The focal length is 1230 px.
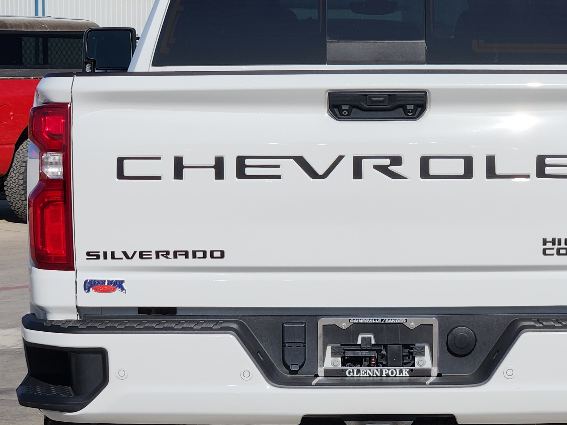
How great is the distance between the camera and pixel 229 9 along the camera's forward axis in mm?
4709

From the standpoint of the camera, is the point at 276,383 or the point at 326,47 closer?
the point at 276,383

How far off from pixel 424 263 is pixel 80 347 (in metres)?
1.01

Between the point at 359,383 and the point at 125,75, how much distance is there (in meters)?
1.12

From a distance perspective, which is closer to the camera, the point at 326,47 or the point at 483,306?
the point at 483,306

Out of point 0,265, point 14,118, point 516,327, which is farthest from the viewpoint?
point 14,118

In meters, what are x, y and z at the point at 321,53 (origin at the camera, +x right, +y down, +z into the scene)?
(0.14, -0.60, 4.59)

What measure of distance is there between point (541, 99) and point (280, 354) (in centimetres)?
105

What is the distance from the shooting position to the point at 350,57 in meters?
4.50

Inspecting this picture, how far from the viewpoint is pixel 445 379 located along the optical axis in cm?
353

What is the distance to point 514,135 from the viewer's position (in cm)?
349

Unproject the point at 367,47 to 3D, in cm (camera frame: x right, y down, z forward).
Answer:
(31, -61, 454)

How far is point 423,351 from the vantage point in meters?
3.53

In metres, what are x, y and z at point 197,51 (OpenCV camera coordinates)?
(-0.32, -0.61, 4.66)

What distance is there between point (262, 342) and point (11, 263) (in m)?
8.61

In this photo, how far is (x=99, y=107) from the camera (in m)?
3.57

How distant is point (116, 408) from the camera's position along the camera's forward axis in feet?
11.7

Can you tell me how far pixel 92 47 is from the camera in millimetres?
5285

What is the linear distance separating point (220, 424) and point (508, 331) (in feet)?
2.89

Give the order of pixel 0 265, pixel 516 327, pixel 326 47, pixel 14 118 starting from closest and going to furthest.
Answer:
pixel 516 327 < pixel 326 47 < pixel 0 265 < pixel 14 118

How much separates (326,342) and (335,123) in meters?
0.64

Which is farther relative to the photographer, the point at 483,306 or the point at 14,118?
the point at 14,118

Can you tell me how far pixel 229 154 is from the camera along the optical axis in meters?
3.56
